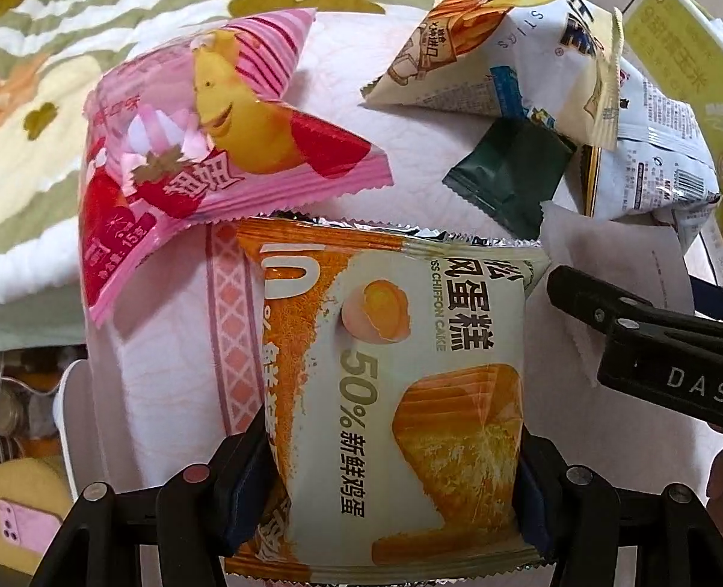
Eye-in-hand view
The estimated depth of the point at <345, 286> from the camera is 8.7 cm.
The distance from the point at <564, 379> to the point at <452, 425> is 10.9 cm.
The point at <453, 341> is at a depth of 8.2 cm.
